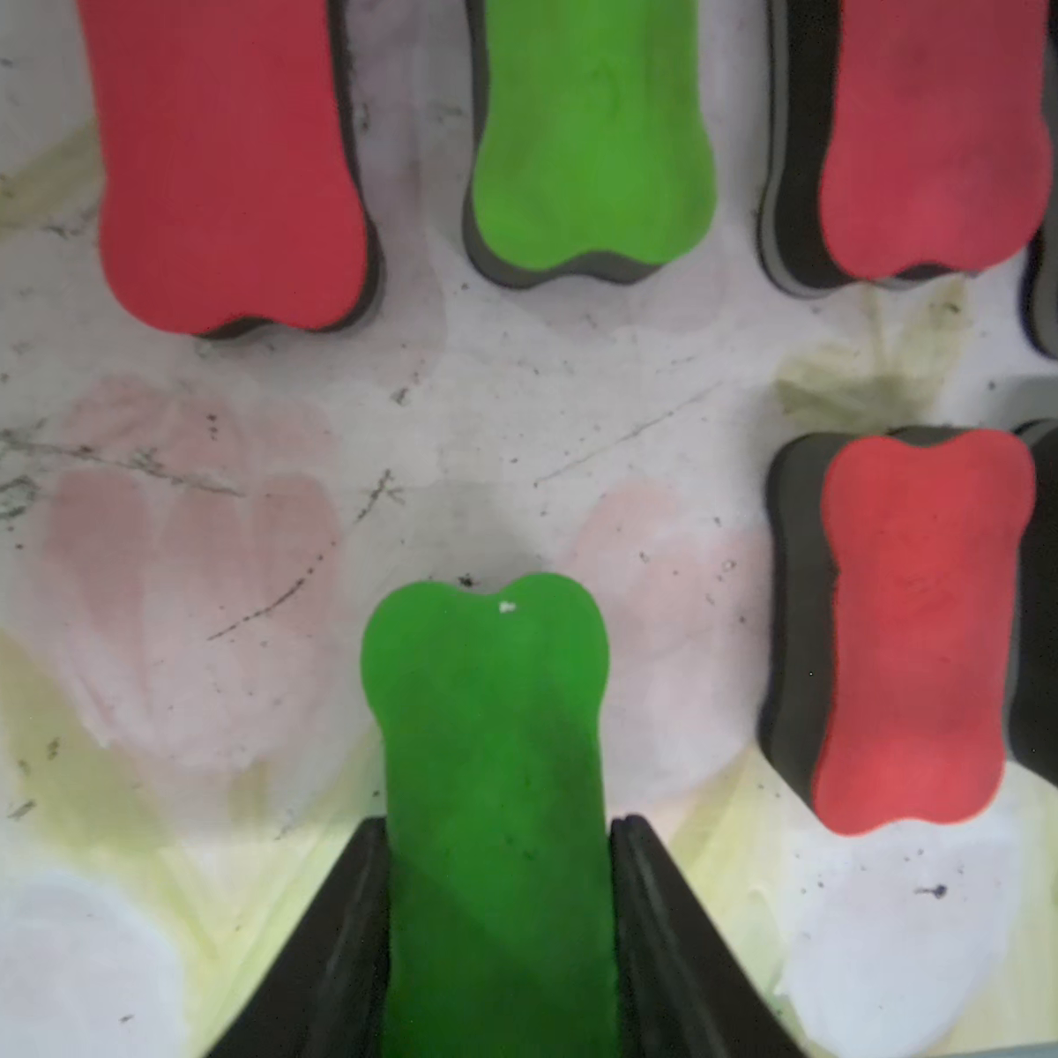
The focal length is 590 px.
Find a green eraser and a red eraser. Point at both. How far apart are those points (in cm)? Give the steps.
Green eraser: pixel (480, 670), depth ≈ 9.0 cm
Red eraser: pixel (234, 214), depth ≈ 8.5 cm
Gap in the image plane ≈ 7.1 cm
Depth gap = 9.0 − 8.5 = 0.5 cm
Total distance = √(gap in the image plane² + depth gap²) = √(7.1² + 0.5²) = 7.1 cm
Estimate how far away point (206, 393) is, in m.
0.11
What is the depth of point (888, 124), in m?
0.09
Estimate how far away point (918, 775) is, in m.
0.11
